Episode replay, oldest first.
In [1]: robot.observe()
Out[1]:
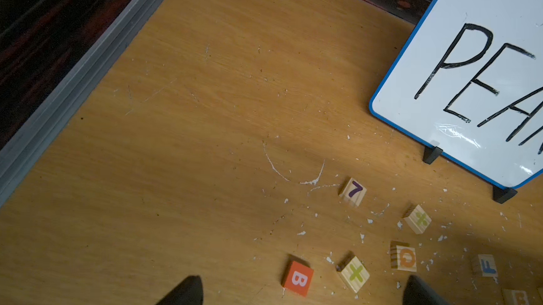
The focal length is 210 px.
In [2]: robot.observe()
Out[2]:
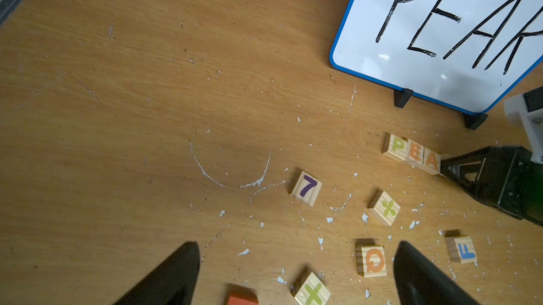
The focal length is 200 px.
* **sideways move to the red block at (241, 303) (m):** left 0.046
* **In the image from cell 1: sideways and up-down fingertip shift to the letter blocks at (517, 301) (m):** right 0.341, then down 0.230
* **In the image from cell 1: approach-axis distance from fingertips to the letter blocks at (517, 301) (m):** 0.135
